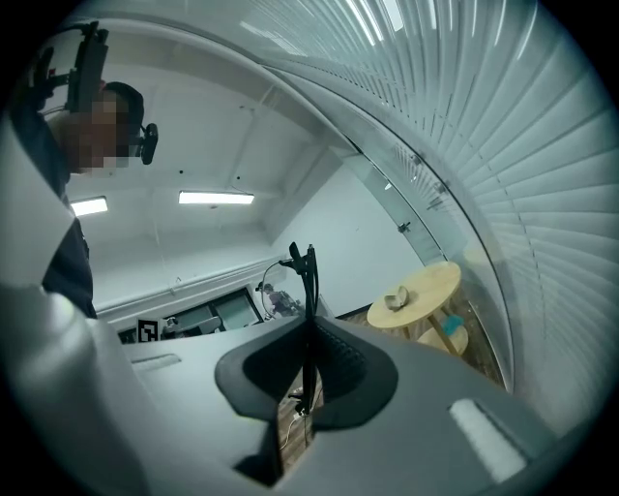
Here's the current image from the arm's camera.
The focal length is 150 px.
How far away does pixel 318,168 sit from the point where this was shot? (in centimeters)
267.4 cm
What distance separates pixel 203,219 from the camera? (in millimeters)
2625 mm
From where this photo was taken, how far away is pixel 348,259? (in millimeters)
2612 mm
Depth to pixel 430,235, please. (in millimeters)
1736 mm
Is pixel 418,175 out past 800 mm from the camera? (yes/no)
no
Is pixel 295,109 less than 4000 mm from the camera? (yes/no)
yes
